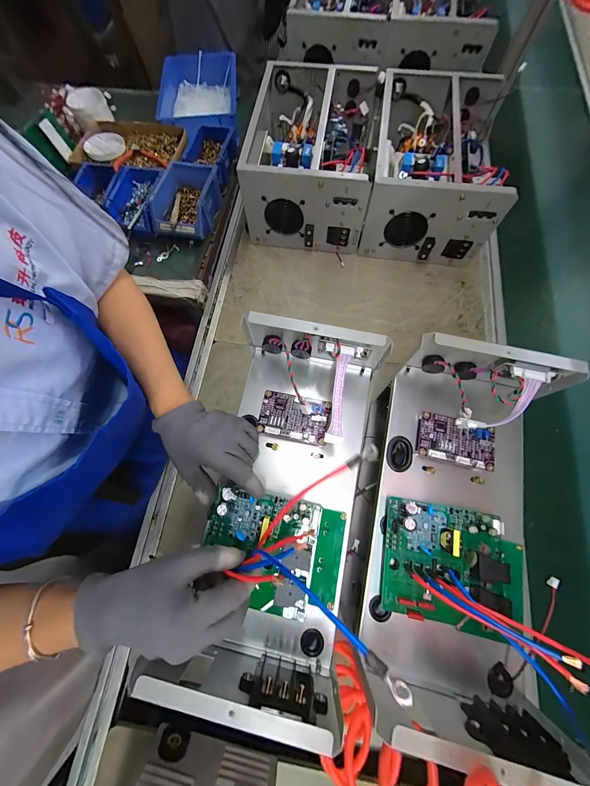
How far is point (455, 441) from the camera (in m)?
0.35
